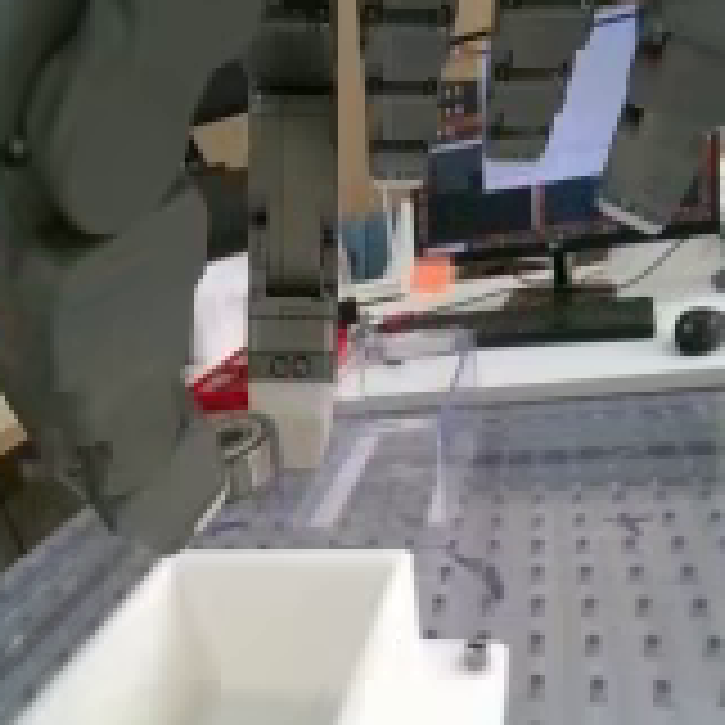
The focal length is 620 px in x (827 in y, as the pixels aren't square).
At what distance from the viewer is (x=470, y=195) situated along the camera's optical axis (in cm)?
121.0

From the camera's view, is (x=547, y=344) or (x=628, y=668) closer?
(x=628, y=668)

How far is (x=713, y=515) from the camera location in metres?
0.35

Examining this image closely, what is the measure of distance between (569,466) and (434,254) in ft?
2.75

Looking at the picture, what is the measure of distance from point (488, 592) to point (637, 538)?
92mm

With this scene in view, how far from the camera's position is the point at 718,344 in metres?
0.80

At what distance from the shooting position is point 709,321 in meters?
0.81

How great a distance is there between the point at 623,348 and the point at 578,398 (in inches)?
5.15

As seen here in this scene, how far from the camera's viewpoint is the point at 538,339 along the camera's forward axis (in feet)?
3.23

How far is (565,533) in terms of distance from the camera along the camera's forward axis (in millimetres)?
362

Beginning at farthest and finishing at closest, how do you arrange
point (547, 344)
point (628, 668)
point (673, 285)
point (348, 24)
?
point (348, 24), point (673, 285), point (547, 344), point (628, 668)

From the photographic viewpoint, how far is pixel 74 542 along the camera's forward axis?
0.47m

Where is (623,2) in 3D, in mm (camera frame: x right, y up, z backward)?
(452, 470, -1071)

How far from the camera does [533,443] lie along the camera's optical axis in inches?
19.14

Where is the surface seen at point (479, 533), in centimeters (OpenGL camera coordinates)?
(7.2, -8.0, -37.8)

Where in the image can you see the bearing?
(249, 457)

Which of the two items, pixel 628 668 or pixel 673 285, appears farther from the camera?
pixel 673 285

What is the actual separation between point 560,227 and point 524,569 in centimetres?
89.4
